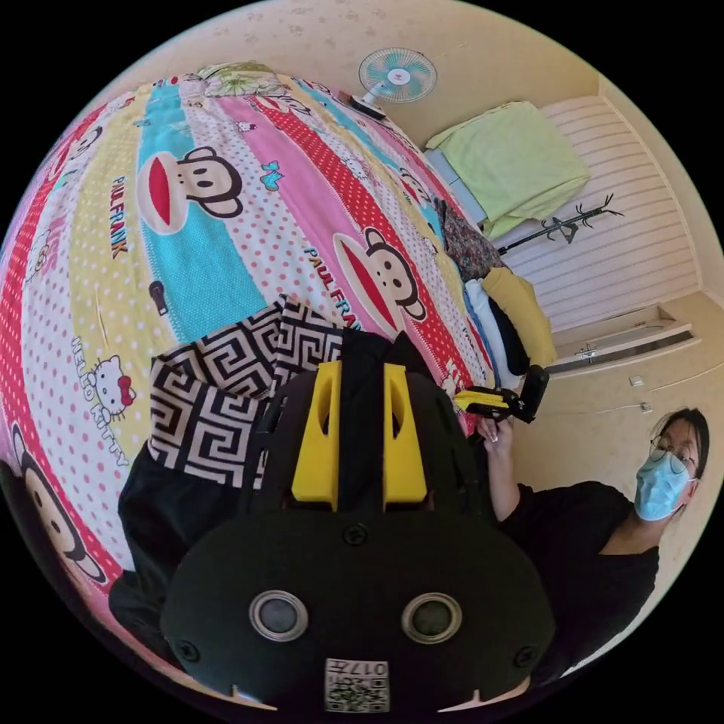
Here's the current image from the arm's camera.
lens-to-spot at [538, 250] distance (m):
1.557
lens-to-spot at [377, 288] distance (m):
0.340
range to the spot at [286, 342] (m):
0.226
front-most of the spot at [365, 289], the spot at [207, 426]:
spot at [207, 426]
the spot at [411, 286] distance to camera (m):
0.401
real distance the spot at [411, 286] to the spot at [477, 200] (m):
1.777
the spot at [365, 289] to the spot at [207, 426] dist (m):
0.283
